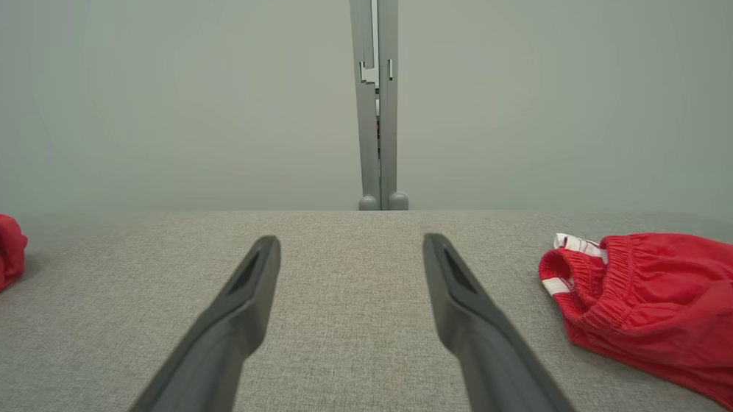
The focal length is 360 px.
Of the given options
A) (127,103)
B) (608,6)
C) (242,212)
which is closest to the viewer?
(242,212)

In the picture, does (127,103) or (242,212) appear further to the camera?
(127,103)

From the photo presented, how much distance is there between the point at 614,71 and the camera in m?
0.57

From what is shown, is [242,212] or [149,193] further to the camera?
[149,193]

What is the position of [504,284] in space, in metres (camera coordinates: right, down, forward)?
(0.109, 0.062, 0.295)

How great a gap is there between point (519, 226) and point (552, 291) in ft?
0.40

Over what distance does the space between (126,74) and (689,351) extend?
2.544ft

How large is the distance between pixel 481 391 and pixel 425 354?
6.88 inches

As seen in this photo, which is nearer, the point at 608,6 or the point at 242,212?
the point at 242,212

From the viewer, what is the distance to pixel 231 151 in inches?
26.12

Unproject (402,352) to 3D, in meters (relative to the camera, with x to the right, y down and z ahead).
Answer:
(0.023, 0.095, 0.234)

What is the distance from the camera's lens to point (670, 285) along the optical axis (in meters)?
0.25

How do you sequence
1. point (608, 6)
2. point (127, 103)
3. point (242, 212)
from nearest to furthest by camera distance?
point (242, 212) → point (608, 6) → point (127, 103)

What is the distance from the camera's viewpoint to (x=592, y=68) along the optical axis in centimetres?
57.5

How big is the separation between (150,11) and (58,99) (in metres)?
0.25

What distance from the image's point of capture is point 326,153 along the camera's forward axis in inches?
26.29

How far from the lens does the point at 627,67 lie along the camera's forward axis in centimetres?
56.5

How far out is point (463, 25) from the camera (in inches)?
22.22

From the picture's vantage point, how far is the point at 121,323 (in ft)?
0.85

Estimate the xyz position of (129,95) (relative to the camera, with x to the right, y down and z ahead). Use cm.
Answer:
(-42.0, -19.8, 61.4)

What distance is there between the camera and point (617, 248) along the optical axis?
0.893 ft

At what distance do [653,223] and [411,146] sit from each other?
368 mm

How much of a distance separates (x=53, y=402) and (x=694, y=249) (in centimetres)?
44.7
